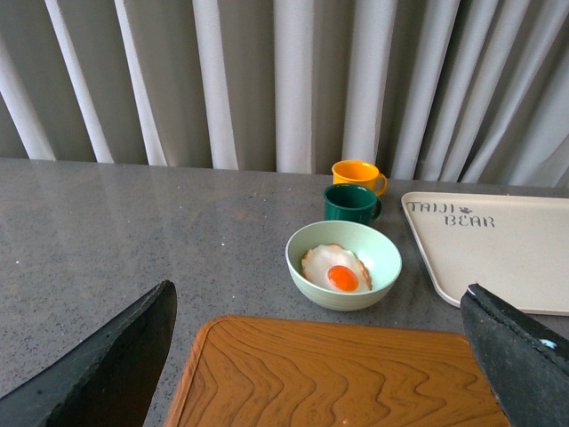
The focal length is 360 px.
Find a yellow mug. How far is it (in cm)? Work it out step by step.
Position in the image: (360, 173)
Edge pixels: (332, 167), (387, 182)
Size in pixels = √((387 - 332)² + (182 - 167)²) = 57 px
True size ≈ 9.8 cm
Depth = focal length · true size / size in pixels = 360 · 9.8 / 57 = 61.9 cm
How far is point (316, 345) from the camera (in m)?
0.354
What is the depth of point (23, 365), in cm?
34.3
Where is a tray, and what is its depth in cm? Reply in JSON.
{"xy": [504, 244], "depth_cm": 51.5}
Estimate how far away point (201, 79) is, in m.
0.652
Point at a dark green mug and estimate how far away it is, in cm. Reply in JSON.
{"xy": [360, 211], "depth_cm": 46.9}
